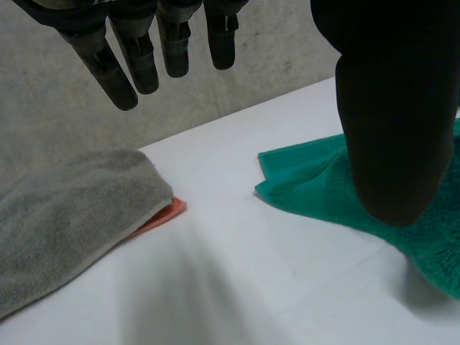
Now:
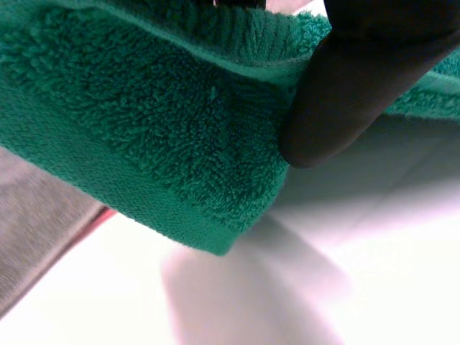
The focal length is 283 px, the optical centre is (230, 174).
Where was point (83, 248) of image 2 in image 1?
[129, 249]
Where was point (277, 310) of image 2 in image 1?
[272, 323]
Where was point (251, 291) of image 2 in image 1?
[257, 307]
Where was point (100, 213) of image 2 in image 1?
[146, 224]
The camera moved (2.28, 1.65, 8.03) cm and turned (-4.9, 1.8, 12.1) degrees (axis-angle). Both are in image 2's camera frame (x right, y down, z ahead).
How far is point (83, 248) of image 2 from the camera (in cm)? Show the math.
Same point in image 1: (129, 249)
Lens distortion: small
Corrected for the turn = (129, 249) rotated by (4.9, -1.8, -12.1) degrees = (137, 244)
Parallax in x = 137 − 83 = 54 px
Pixels from centre = 137 − 230 = -93 px
Depth = (focal length × move right − pixels from centre × move ahead) ÷ parallax = (283 × 2.28 − (-93) × 8.03) ÷ 54 = (645.24 − (-746.79)) ÷ 54 = 1392.03 ÷ 54 = 25.8 cm
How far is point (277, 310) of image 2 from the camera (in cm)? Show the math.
Same point in image 1: (272, 323)
Lens distortion: small
Corrected for the turn = (272, 323) rotated by (4.9, -1.8, -12.1) degrees = (288, 282)
Parallax in y = 282 − 310 = -28 px
Pixels from centre = 282 − 174 = 108 px
Depth = (focal length × move down − pixels from centre × move ahead) ÷ parallax = (283 × 1.65 − 108 × 8.03) ÷ (-28) = (466.95 − 867.24) ÷ (-28) = -400.29 ÷ (-28) = 14.3 cm
